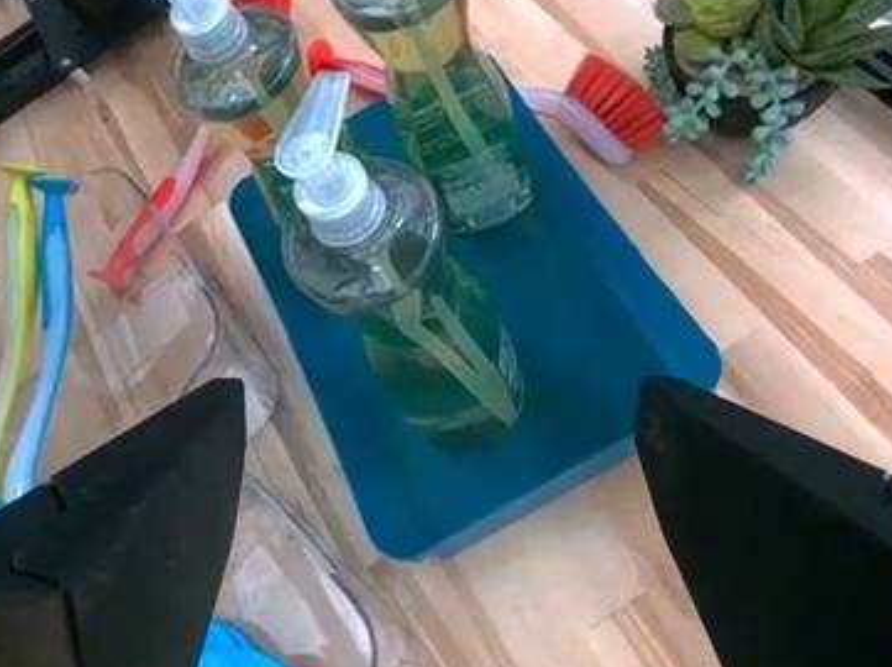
| sideways alignment to the teal tray at pixel <611, 329> | right 12.0 cm |
